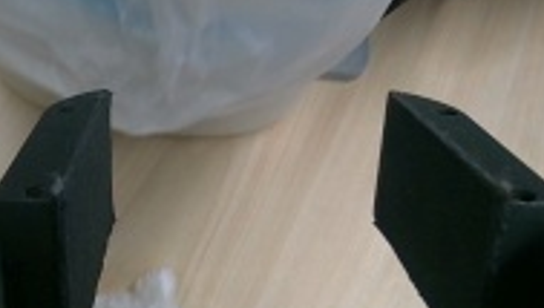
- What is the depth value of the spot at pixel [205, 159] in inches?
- 12.8 in
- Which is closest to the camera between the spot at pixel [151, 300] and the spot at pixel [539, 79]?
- the spot at pixel [151, 300]
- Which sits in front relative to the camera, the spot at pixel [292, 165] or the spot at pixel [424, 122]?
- the spot at pixel [424, 122]
